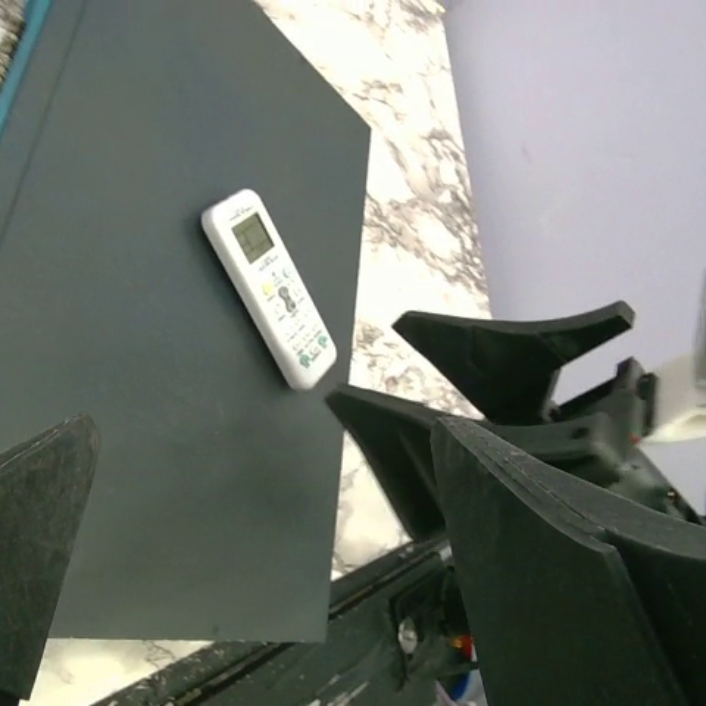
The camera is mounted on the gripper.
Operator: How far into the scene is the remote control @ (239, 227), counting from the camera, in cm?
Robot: approx. 35 cm
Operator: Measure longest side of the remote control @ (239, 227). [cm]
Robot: approx. 13 cm
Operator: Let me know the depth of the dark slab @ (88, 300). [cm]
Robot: approx. 29 cm
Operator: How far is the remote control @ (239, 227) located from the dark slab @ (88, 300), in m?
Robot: approx. 0.11 m
